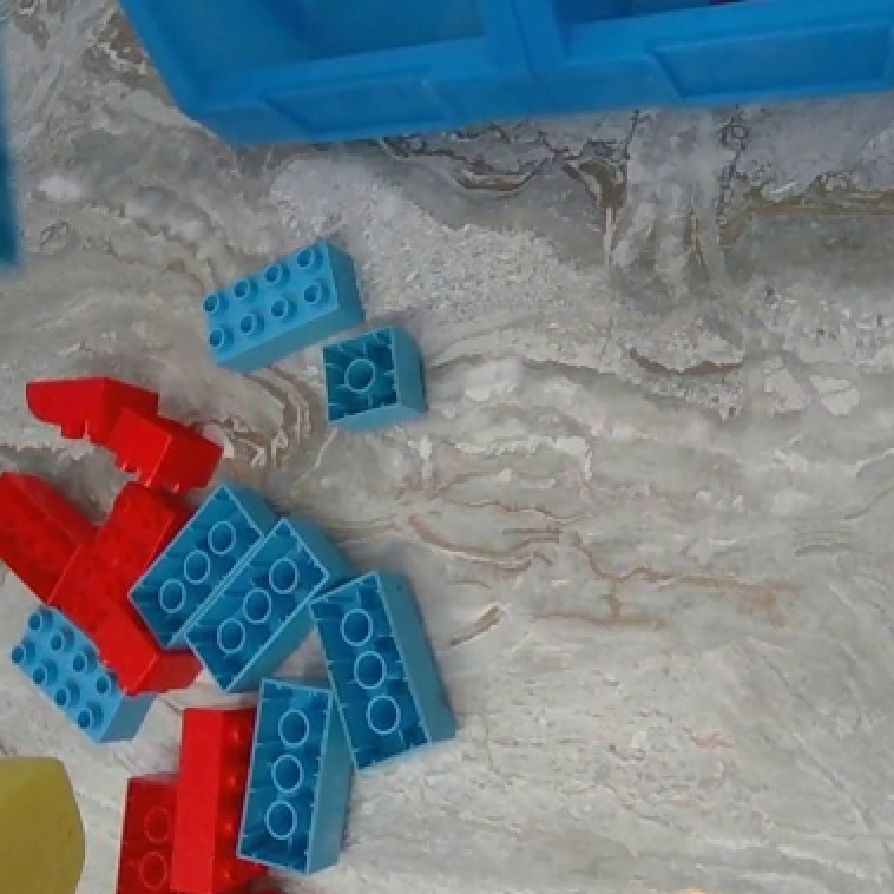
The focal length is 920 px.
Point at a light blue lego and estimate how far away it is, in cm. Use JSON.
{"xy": [57, 656], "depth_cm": 38.6}
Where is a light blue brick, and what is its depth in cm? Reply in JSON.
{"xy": [383, 668], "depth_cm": 33.4}
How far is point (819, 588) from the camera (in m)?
0.292
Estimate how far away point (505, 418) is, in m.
0.346
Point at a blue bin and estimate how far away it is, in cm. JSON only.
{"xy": [305, 8], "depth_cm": 40.6}
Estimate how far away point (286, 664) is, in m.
0.361
